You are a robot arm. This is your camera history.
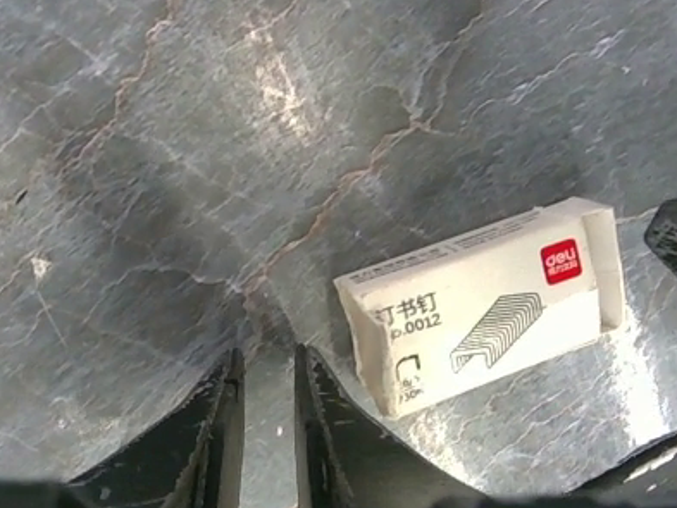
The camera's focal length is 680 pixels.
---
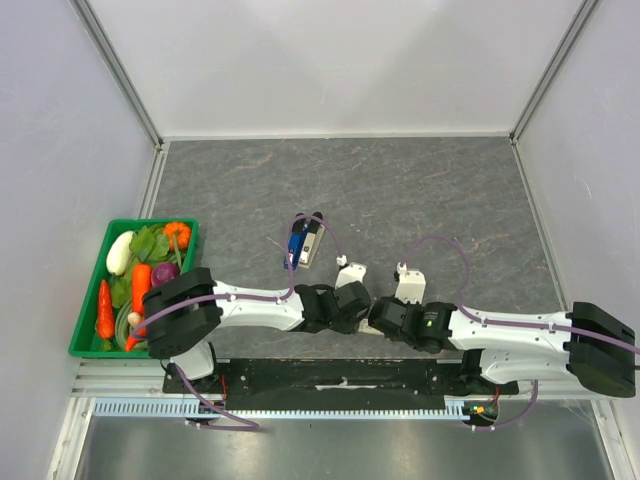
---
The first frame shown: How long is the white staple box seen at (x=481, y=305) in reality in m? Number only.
0.062
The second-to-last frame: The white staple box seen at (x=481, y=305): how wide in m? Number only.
0.033
